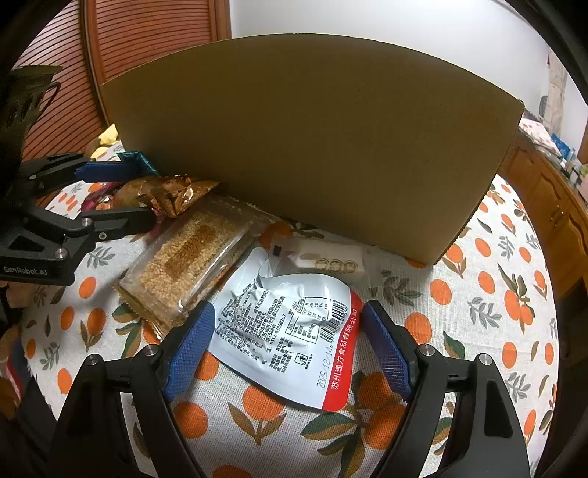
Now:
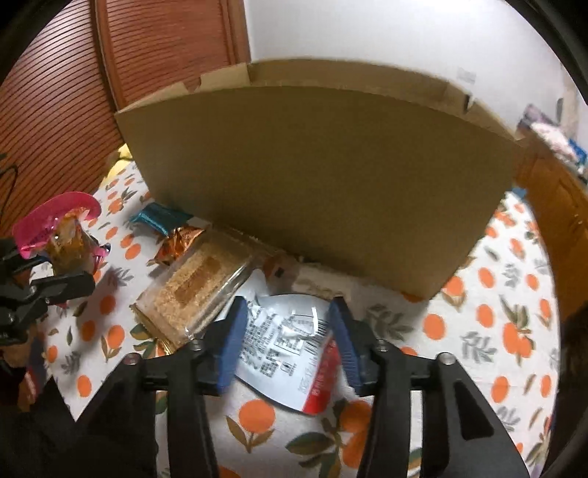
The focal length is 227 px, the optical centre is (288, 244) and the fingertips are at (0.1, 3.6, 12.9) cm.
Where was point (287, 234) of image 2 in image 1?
[285, 198]
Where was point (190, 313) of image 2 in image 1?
[183, 286]
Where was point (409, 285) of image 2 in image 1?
[412, 250]
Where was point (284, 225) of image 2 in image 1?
[284, 188]
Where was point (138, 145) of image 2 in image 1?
[120, 115]
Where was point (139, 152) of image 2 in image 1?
[122, 121]
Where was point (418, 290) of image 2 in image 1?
[421, 256]
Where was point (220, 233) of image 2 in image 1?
[213, 201]
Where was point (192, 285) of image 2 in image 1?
[184, 256]
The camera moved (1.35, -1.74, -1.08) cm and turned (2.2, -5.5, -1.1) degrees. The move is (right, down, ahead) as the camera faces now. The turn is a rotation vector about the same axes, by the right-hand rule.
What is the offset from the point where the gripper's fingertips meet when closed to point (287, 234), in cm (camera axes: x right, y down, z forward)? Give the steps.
Match in image 1: (285, 198)
Lens distortion: small
Corrected for the turn = (285, 198) rotated by (-2.2, 5.5, 1.1) degrees = (308, 207)
Disparity in y = 207 - 234 = -27 px
Pixels from centre = 207 - 244 = -37 px
Depth = (focal length · move down - pixels from centre · move ahead) / disparity = (227 · (-1.74) - (-37) · (-1.08)) / (-27) = (-394.98 - 39.96) / (-27) = -434.94 / (-27) = 16.1 cm
Right of the camera = (x - centre x) · depth / focal length = (287 - 288) · 16.1 / 227 = -0.1 cm
Down from the camera = (y - centre y) · depth / focal length = (234 - 244) · 16.1 / 227 = -0.7 cm
Offset = (right, down, depth) - fingertips = (-0.1, -0.7, 16.1) - (0.1, 3.6, 12.9) = (-0.2, -4.3, 3.2) cm
Between the fingers? no
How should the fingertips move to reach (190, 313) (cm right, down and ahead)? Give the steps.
Match in image 1: (183, 286)
Lens distortion: too large to triangulate
Depth by eye ≈ 13.0 cm
Right of the camera ≈ -6.2 cm
Down from the camera ≈ 4.4 cm
Offset = (right, down, depth) - fingertips = (-6.2, 4.4, 13.0) - (0.1, 3.6, 12.9) = (-6.3, 0.8, 0.1) cm
Between the fingers? no
